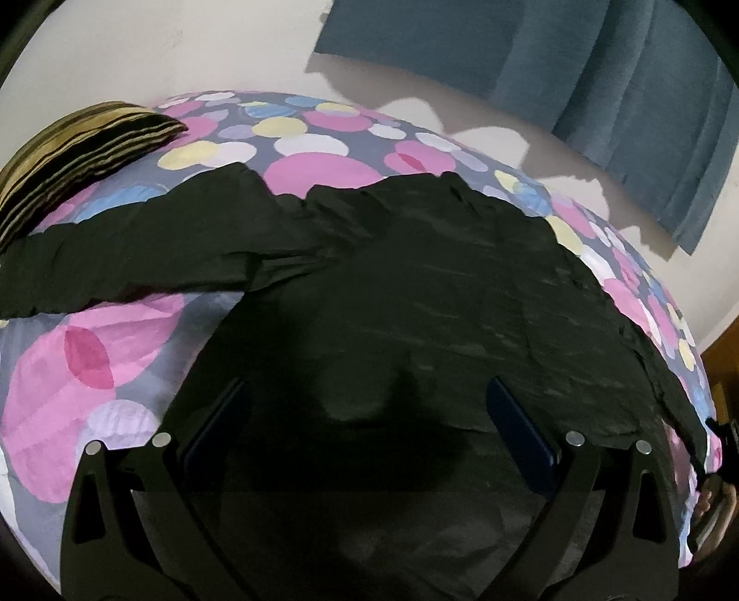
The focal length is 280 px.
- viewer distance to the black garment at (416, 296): 8.6 in
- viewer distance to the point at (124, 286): 5.7 in
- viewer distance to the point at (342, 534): 3.6 in
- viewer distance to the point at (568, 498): 1.6 in
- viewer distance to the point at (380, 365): 6.6 in
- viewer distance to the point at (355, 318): 7.4 in
